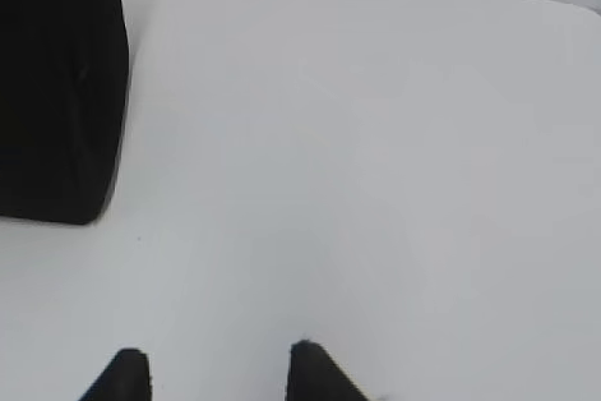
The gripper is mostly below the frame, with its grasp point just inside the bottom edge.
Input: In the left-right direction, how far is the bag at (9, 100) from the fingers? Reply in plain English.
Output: 11.1 cm left or so.
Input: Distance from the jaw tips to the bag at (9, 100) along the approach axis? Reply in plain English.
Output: It's 25.2 cm.
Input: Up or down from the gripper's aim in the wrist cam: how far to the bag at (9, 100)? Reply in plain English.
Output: Go 1.4 cm up.
